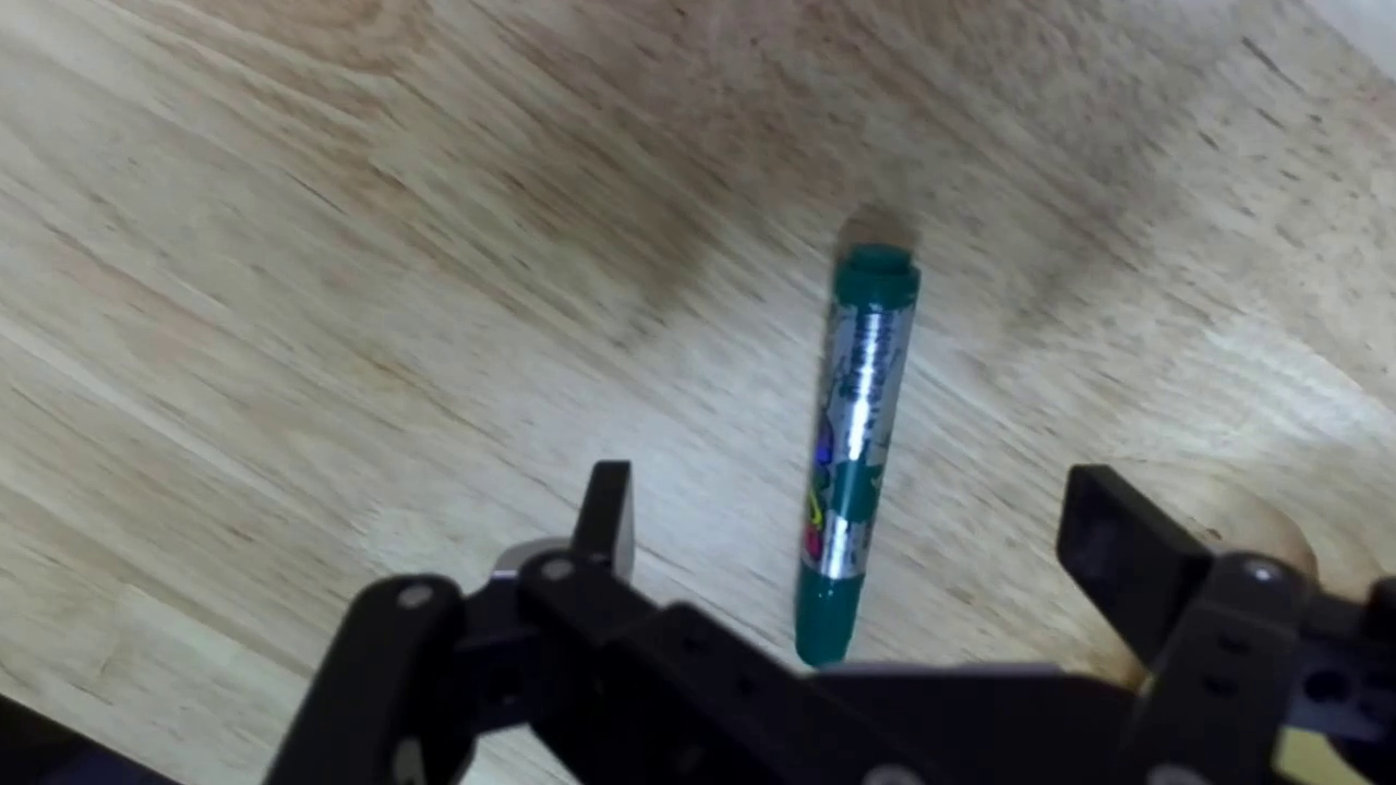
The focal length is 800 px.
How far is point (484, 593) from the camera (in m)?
0.12
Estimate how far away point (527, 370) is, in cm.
21.2
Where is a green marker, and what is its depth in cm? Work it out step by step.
Position in the image: (875, 279)
Edge pixels: (815, 451), (885, 460)
Apparent span = sqrt((885 - 815)^2 + (460 - 451)^2) = 71 px
Physical span: about 1.7 cm
Depth = focal length * physical span / apparent span = 800 * 1.7 / 71 = 19.2 cm
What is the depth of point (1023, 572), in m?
0.23
